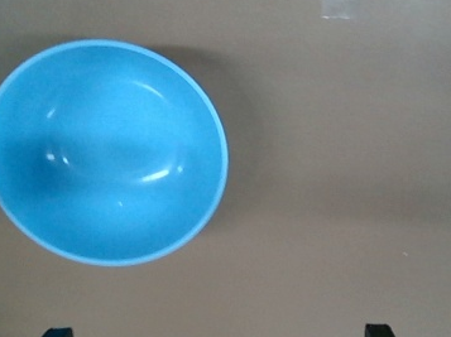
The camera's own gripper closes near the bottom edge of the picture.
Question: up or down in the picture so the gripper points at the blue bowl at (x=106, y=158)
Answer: up

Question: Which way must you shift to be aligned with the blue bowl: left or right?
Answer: left

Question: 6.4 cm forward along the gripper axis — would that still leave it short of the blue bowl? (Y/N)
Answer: Y

